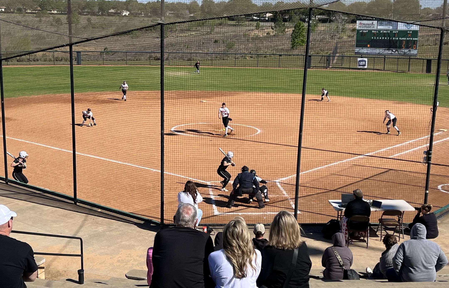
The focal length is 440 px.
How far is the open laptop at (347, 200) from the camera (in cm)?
1064.1
